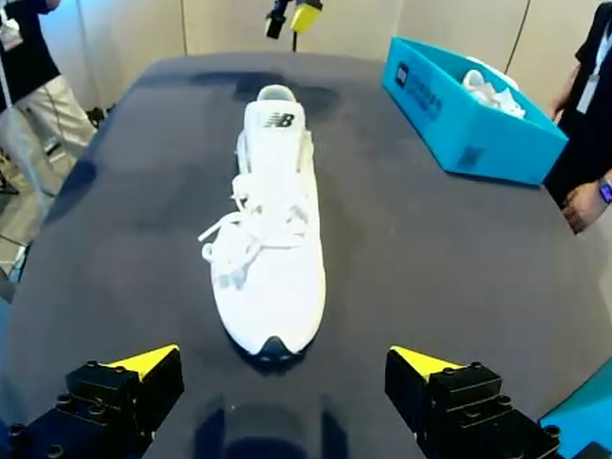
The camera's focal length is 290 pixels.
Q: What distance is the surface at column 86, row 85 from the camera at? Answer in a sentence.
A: The depth of the surface at column 86, row 85 is 151.2 centimetres.
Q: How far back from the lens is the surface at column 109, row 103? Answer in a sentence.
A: By my estimate, the surface at column 109, row 103 is 173.0 centimetres from the camera.
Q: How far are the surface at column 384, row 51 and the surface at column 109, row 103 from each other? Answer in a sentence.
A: A straight line from the surface at column 384, row 51 to the surface at column 109, row 103 would be 205.7 centimetres long.
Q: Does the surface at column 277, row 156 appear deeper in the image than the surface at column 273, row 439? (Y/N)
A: Y
